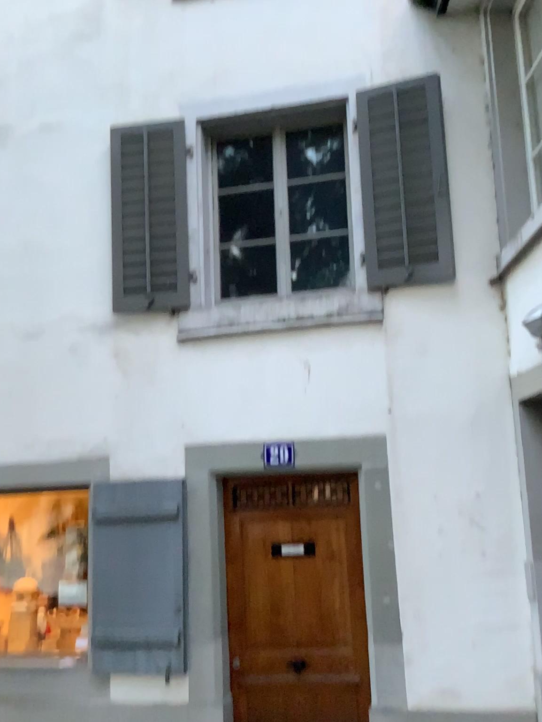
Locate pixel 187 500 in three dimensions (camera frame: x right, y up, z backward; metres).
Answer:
(-0.55, -0.92, -5.01)

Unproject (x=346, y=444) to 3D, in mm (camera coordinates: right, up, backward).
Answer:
(482, -533, -4811)

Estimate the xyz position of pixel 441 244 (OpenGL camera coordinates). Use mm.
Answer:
(1086, 748, -4773)

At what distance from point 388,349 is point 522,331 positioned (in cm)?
87

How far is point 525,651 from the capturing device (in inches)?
171

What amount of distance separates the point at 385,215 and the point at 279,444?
1634 mm

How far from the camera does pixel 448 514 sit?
4.57 metres

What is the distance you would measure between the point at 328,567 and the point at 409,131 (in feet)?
9.49

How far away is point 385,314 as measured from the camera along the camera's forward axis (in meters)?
4.82

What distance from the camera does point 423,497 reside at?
4.61m

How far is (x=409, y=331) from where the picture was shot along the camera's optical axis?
4761 mm

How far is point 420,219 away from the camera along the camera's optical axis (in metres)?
4.81

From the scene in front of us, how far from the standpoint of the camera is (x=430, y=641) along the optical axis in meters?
4.48

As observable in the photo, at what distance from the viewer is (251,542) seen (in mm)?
4996

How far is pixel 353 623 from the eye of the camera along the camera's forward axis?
4.76 metres
